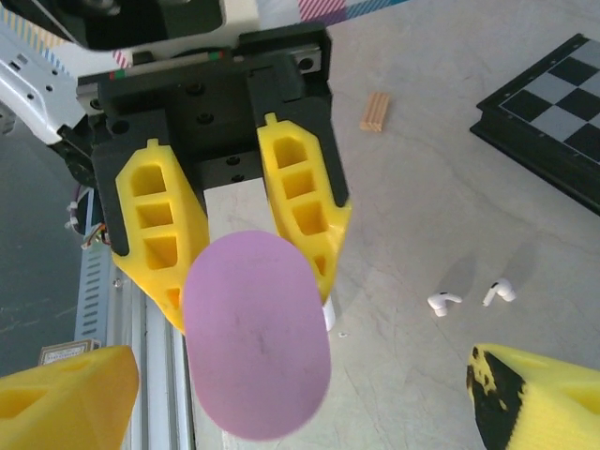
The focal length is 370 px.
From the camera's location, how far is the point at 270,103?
0.438ft

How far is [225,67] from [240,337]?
3.83 inches

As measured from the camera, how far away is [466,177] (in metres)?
0.437

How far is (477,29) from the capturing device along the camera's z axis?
22.31 inches

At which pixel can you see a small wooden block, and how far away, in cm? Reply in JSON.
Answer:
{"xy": [375, 112], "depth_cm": 49.8}

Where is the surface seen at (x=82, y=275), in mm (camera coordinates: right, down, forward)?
(-271, 62, 467)

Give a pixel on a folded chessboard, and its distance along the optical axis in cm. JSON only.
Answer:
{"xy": [553, 112], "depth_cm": 41.1}

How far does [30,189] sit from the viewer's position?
56.5 centimetres

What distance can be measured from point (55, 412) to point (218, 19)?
0.423ft

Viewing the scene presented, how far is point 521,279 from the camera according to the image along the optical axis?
36.6 centimetres

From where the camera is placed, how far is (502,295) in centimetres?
35.6

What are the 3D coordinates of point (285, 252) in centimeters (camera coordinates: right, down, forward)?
(-0.3, 0.8, 10.9)

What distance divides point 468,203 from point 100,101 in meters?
0.392

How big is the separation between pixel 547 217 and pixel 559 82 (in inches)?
6.66

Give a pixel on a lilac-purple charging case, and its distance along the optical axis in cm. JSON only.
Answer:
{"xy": [255, 332], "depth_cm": 10.4}

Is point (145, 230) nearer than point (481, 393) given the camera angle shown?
No

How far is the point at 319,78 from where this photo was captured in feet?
0.502

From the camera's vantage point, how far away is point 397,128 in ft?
1.624

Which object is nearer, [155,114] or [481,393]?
[481,393]

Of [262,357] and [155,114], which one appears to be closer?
[262,357]
